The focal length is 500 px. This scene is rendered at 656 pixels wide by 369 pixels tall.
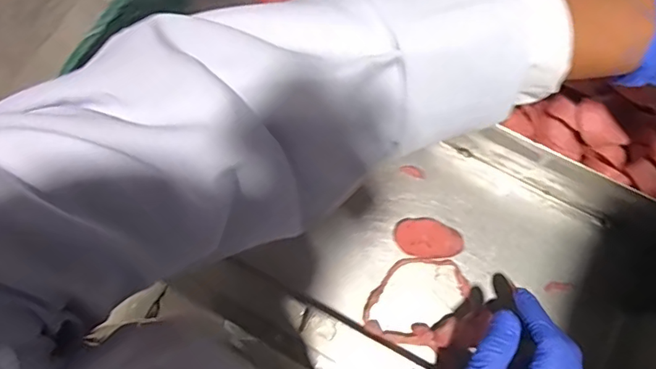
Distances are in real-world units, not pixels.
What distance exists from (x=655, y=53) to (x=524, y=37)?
0.249 ft

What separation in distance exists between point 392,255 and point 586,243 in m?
0.17

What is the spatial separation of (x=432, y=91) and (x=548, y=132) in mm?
194

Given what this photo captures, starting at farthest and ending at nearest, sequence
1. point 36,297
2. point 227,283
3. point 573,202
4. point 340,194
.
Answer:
point 227,283, point 573,202, point 340,194, point 36,297

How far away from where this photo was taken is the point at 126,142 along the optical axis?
0.19 metres

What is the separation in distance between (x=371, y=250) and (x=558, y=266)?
0.16 m

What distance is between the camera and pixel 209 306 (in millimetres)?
514

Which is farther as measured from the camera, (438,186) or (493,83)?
(438,186)

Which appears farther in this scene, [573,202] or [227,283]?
[227,283]

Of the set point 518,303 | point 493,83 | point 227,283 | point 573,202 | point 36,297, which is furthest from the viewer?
point 227,283

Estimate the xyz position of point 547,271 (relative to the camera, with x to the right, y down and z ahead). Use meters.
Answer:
(0.190, 0.076, 0.428)

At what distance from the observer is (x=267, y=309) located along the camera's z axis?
51.6 centimetres

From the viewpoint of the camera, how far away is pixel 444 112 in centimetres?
26.2

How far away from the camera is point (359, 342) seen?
0.52m

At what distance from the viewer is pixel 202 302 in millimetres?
511

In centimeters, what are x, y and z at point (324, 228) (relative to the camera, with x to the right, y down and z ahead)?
(-0.3, 4.0, 44.6)

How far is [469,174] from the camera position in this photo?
0.46 meters

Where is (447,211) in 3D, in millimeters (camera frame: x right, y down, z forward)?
(108, 25, 446)

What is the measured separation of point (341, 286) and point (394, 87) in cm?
23.3

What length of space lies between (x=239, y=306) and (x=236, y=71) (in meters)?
0.35

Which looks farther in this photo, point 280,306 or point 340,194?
point 280,306

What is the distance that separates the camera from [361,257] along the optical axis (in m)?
0.44

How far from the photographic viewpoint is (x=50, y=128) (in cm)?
18.6
